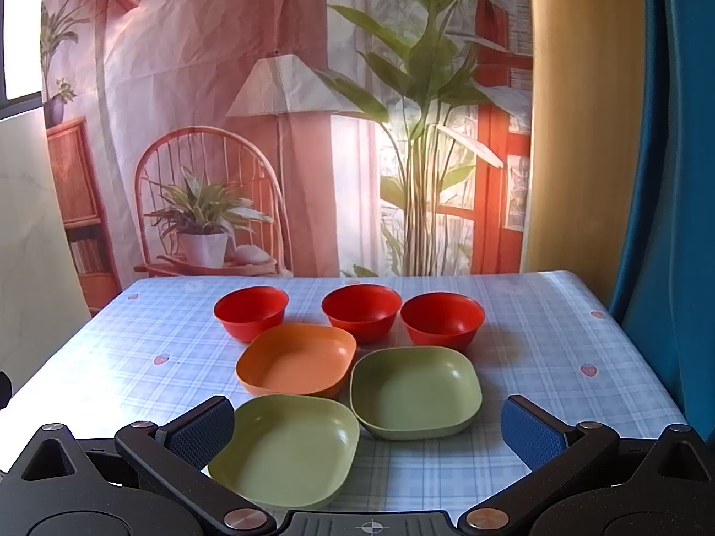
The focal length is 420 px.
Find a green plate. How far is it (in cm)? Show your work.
Pixel: (406, 393)
Opposite edges: (350, 396), (479, 388)
Span in the image = sqrt((479 - 350)**2 + (396 - 388)**2) = 129 px
True span ~ 15.1 cm
Distance from the camera = focal length * true span / span in the image = 420 * 15.1 / 129 = 49.2 cm
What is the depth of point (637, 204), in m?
0.714
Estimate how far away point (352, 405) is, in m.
0.442
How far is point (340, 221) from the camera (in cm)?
86.6
